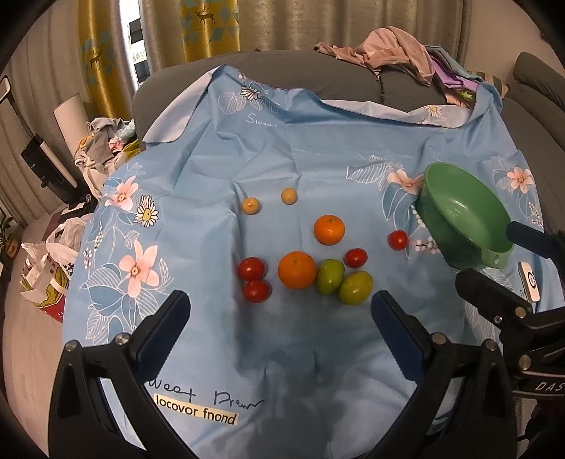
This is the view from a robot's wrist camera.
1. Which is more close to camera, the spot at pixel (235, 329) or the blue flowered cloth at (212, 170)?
The spot at pixel (235, 329).
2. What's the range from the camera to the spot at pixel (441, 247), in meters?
Approx. 0.249 meters.
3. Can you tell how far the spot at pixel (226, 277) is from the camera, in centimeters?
Approx. 23.9 centimeters.
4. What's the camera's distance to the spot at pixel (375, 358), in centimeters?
Approx. 18.2 centimeters.
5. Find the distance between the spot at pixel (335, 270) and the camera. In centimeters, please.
Approx. 24.1 centimeters.
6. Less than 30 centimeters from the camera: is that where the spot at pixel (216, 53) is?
Nope.
